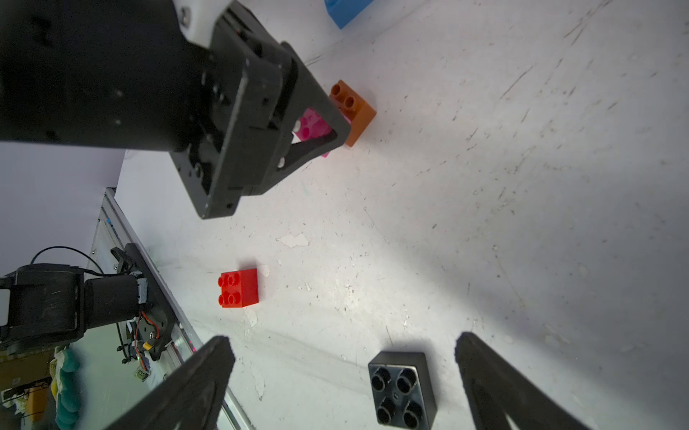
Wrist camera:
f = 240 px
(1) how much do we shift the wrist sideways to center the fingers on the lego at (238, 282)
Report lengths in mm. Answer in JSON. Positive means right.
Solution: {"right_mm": -98}
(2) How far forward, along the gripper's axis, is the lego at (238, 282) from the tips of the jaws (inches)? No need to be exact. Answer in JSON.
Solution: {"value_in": 4}
